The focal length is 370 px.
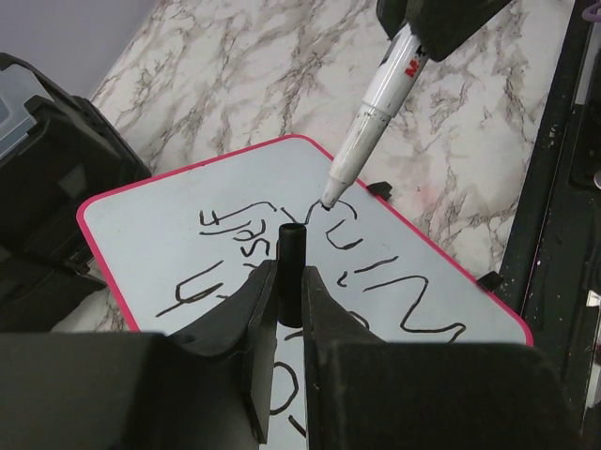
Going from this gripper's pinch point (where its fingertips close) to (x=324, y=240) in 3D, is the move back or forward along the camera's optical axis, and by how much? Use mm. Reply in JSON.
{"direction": "forward", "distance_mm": 208}

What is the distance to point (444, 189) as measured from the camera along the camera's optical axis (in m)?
0.43

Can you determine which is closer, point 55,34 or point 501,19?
point 501,19

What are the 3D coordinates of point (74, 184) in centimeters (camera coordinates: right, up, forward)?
(-22.2, 4.4, 35.4)

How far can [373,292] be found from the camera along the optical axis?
1.062ft

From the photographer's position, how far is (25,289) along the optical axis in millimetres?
382

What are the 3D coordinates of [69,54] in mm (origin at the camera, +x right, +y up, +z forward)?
(-398, 298, 619)

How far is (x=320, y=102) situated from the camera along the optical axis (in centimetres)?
52.4

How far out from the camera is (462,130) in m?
0.45

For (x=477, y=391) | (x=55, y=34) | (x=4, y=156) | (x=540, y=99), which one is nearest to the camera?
(x=477, y=391)

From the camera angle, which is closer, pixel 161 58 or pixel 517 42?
pixel 517 42

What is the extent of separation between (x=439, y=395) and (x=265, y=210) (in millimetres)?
349

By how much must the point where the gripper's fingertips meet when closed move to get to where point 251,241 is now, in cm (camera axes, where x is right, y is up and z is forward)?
(-4.2, 0.8, 19.6)

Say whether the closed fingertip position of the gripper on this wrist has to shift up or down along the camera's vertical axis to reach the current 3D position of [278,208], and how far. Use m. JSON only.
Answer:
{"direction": "up", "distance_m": 0.040}

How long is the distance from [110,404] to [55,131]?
0.38 metres

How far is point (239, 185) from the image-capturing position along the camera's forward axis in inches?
15.54

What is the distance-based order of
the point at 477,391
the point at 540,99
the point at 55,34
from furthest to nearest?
the point at 55,34 > the point at 540,99 > the point at 477,391

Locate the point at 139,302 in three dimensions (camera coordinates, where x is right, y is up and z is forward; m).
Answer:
(-0.128, -0.057, 0.287)

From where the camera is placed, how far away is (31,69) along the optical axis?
1.259 ft

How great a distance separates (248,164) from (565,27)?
0.45 meters

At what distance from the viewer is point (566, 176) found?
0.40 m

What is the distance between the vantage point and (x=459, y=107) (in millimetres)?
466

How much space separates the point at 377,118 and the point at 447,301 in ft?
0.90

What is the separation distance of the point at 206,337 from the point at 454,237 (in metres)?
0.38

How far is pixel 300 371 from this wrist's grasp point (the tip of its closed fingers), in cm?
14.6

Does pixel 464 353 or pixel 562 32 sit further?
pixel 562 32

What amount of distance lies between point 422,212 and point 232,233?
0.22 m
